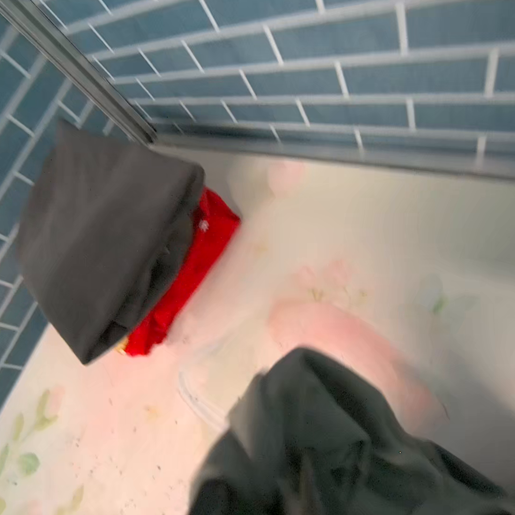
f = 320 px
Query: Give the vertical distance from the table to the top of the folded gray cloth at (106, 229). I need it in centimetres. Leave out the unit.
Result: 13
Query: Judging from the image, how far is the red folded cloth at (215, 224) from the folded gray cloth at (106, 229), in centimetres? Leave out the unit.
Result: 12
